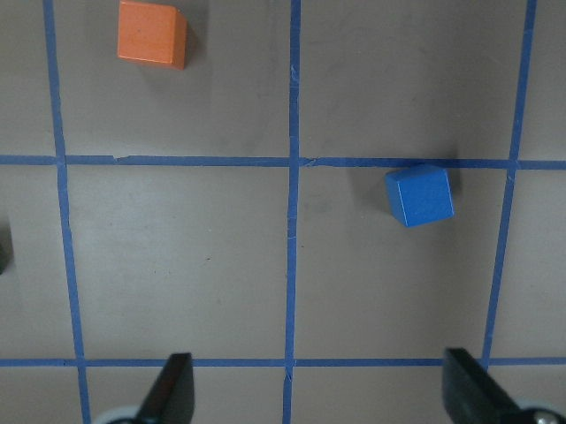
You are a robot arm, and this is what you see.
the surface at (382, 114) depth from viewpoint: 17.0 inches
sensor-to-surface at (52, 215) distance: 17.5 inches
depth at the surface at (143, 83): 16.4 inches
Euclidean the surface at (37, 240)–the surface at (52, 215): 1.3 inches
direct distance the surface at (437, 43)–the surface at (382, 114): 3.5 inches
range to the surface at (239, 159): 17.2 inches
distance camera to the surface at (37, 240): 17.7 inches
